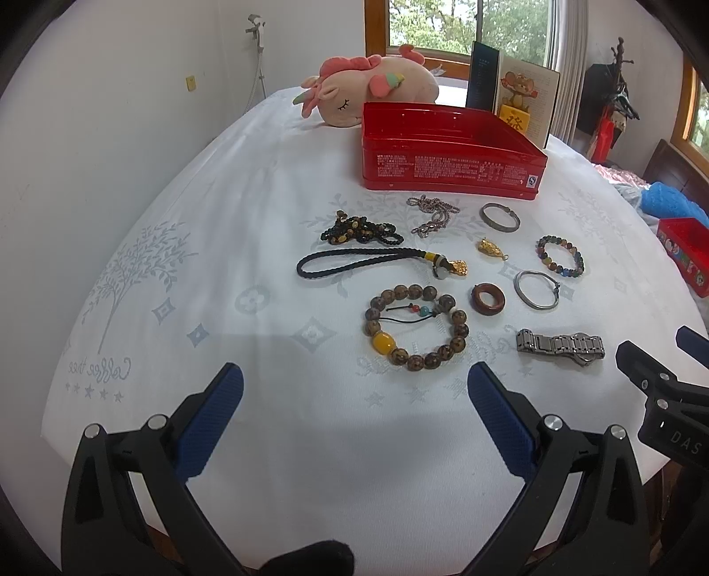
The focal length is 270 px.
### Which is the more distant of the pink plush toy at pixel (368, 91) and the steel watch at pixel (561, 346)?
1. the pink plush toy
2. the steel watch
1

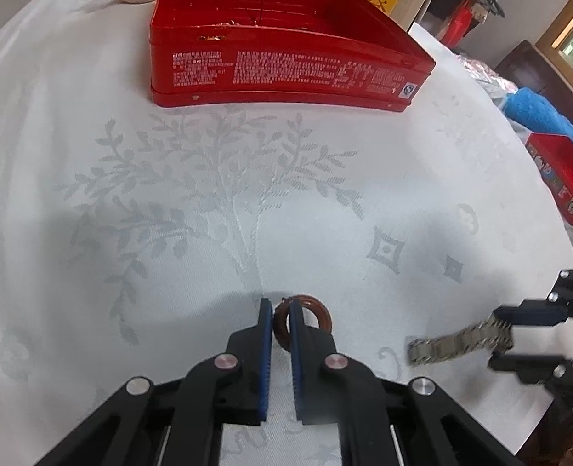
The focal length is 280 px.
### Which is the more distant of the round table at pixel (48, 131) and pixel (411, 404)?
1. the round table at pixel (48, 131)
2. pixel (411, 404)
1

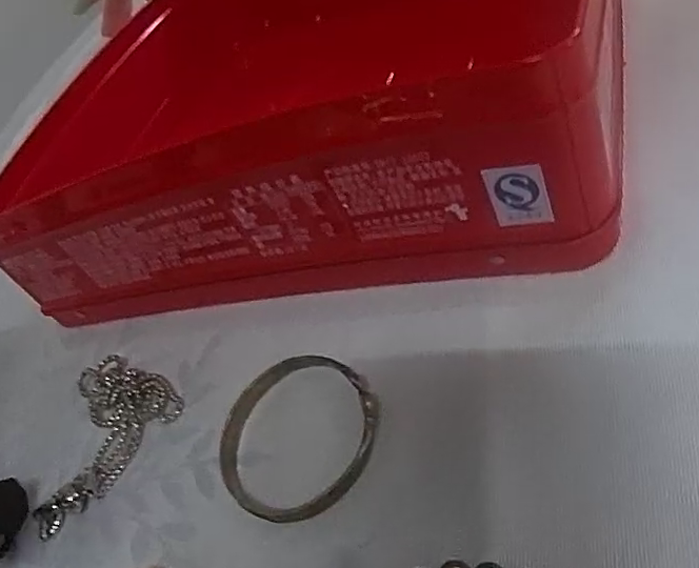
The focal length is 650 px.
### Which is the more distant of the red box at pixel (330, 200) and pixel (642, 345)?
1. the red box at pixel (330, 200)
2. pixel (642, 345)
1

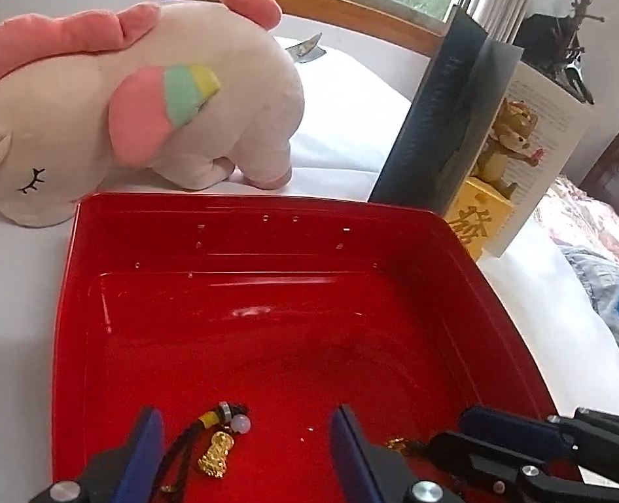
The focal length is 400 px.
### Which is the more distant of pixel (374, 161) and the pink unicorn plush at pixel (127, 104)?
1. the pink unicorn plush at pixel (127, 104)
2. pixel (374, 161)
2

